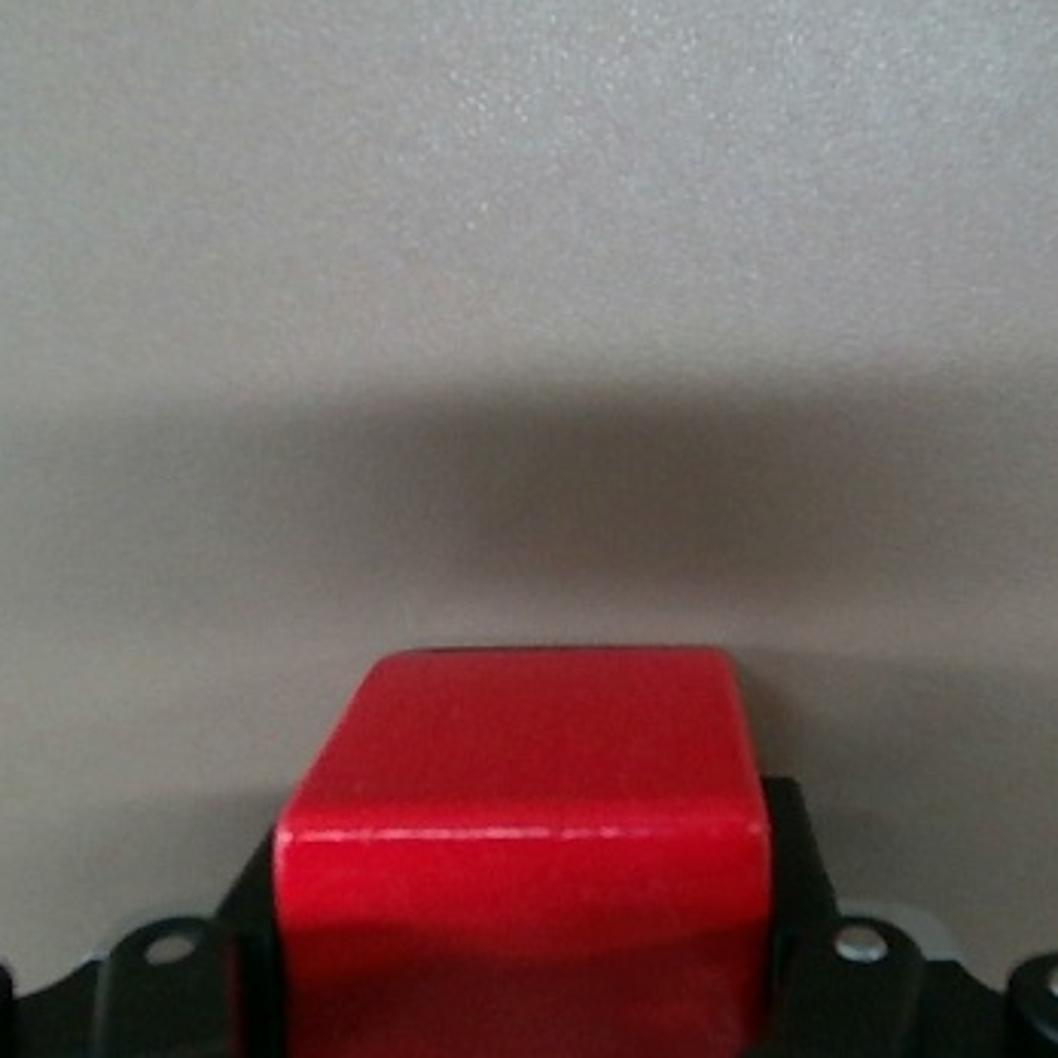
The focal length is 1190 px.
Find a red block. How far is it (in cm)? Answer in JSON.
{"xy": [525, 846], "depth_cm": 11.5}
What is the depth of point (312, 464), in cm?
16.2
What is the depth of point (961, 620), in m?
0.16
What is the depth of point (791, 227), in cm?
15.4
